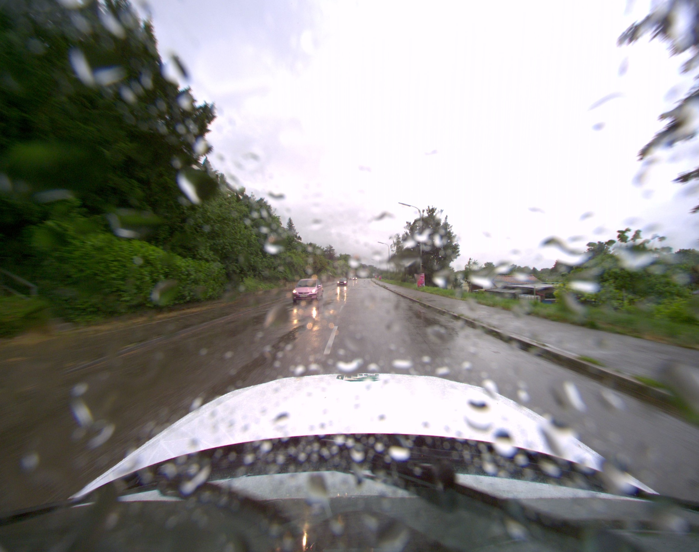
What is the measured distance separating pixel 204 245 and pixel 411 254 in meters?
35.1

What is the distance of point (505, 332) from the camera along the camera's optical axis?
6.68m

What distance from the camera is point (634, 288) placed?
16.1 m

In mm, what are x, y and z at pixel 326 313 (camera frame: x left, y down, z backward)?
(1213, 1637, -11233)

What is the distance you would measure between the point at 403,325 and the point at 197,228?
13333mm

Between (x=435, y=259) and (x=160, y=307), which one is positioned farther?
(x=435, y=259)

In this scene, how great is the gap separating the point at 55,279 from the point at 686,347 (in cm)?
1584

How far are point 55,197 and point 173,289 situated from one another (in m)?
4.61

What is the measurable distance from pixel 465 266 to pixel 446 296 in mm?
21388

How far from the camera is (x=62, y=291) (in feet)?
27.0

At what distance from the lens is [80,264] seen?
7990 millimetres

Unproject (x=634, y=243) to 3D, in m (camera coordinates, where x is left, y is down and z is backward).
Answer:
(-16.59, -1.81, -15.48)

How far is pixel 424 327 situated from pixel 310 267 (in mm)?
35725

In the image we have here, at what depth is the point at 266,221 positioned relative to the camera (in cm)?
3211

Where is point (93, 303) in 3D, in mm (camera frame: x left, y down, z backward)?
(8325, 910, -8336)

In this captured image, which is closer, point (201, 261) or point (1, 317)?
point (1, 317)

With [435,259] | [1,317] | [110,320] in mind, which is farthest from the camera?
[435,259]

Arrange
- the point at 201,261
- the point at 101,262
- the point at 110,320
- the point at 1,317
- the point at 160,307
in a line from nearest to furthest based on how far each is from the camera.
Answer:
1. the point at 1,317
2. the point at 101,262
3. the point at 110,320
4. the point at 160,307
5. the point at 201,261

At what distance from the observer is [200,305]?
1434 centimetres

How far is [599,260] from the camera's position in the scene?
20871 mm

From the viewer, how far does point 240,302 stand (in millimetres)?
16534

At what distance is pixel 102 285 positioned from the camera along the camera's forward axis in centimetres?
844

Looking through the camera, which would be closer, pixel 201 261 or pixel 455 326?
pixel 455 326
